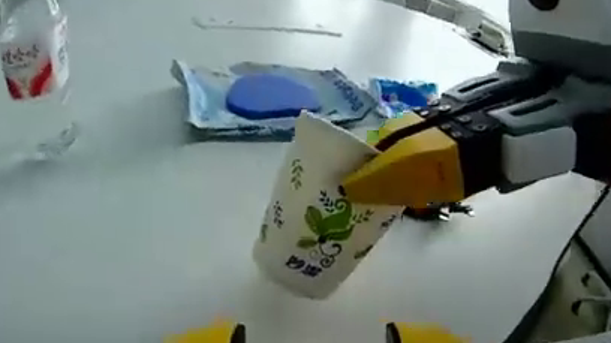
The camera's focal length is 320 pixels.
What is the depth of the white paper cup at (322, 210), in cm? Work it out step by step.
Physical span: about 5.7 cm
Endpoints: (272, 194), (385, 232)
Span in pixels = sqrt((385 - 272)^2 + (232 - 194)^2) = 119 px
Depth = focal length * physical span / span in pixels = 320 * 5.7 / 119 = 15.3 cm
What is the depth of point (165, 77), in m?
0.32
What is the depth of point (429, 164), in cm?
11.1
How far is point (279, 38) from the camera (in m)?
0.49
